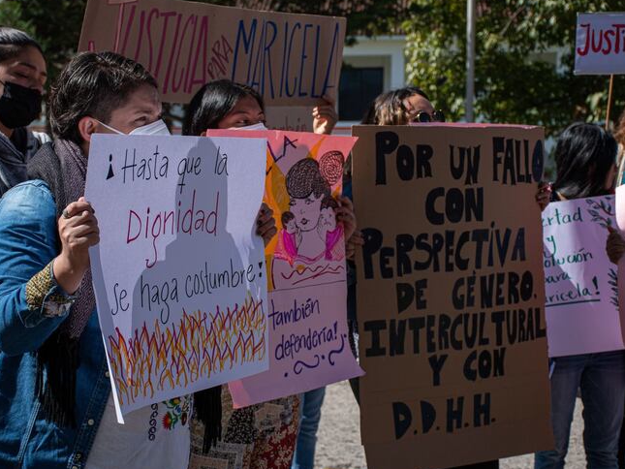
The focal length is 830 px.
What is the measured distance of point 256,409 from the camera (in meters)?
2.52

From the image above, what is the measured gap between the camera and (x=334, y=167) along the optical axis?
8.35 ft

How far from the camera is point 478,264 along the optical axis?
9.28 feet

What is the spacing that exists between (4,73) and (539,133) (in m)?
1.84

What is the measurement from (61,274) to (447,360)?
1506mm

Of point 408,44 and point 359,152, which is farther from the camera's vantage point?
point 408,44

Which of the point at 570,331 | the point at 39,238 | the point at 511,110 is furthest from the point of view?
the point at 511,110

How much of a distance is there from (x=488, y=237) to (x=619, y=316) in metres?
0.79

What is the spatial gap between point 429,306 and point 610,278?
1012 mm

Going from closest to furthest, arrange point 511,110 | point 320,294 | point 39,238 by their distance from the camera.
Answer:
point 39,238
point 320,294
point 511,110

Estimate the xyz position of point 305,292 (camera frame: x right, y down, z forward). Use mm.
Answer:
(-21, 175, 2525)

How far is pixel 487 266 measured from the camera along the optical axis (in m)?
2.84

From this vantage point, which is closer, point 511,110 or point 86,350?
point 86,350

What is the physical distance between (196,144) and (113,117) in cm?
20

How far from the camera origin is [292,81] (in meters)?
3.61

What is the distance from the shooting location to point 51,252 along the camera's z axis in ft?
5.86

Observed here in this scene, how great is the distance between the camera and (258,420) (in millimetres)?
2524

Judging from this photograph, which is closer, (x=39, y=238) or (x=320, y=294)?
(x=39, y=238)

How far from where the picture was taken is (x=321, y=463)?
14.6 ft

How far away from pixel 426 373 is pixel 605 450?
1.05 metres

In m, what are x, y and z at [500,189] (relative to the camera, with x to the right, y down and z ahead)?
(0.65, -0.16, 2.88)

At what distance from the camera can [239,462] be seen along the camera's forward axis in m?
2.46

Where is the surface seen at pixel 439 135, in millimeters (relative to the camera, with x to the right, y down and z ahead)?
(418, -327, 2740)
